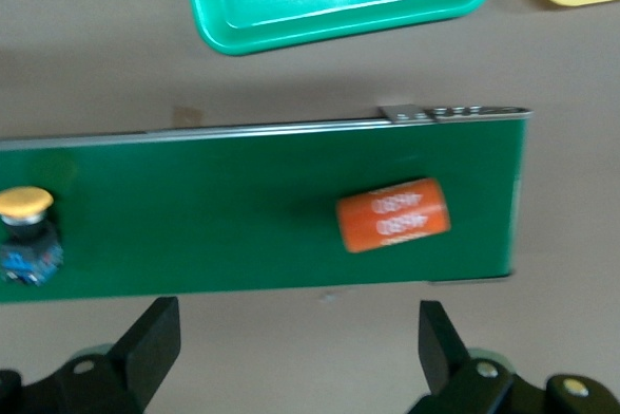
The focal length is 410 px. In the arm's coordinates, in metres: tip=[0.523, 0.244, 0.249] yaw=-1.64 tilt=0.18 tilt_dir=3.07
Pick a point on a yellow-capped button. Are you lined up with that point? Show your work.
Yellow-capped button: at (18, 202)
Going straight down, the gripper lands at: (313, 169)
Error right in the image ≈ -0.239 m
Error up in the image ≈ -0.019 m
Image right, in the arm's axes = (cos(yaw), sin(yaw)) = (cos(-1.64), sin(-1.64)) = (-0.069, -0.998)
Image up, in the arm's axes = (-sin(yaw), cos(yaw)) = (0.998, -0.069)
Move = error right × image right + error up × image up = -0.239 × (-0.069, -0.998) + (-0.019) × (0.998, -0.069) = (-0.002, 0.240) m
Goal = tip + move = (0.523, 0.244) + (-0.002, 0.240) = (0.521, 0.484) m
Length of the move = √((-0.002)² + 0.240²) = 0.240 m
Lined up (within 0.02 m)? 0.240 ≥ 0.02, so no
